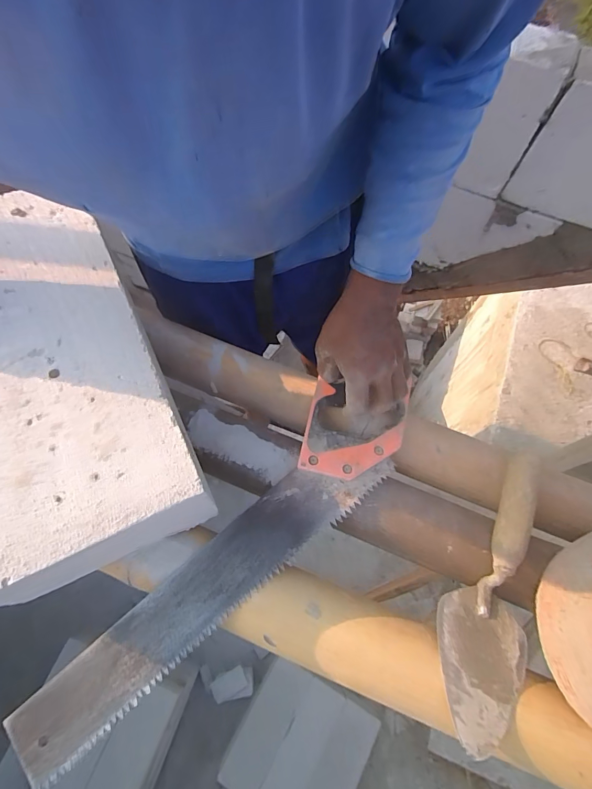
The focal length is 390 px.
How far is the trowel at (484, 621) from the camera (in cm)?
39.3
